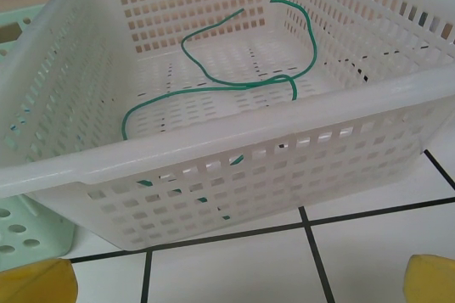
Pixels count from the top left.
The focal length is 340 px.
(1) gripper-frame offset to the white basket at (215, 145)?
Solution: Left by 0.008 m, up by 0.021 m and forward by 0.039 m.
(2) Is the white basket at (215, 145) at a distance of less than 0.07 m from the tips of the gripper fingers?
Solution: Yes.
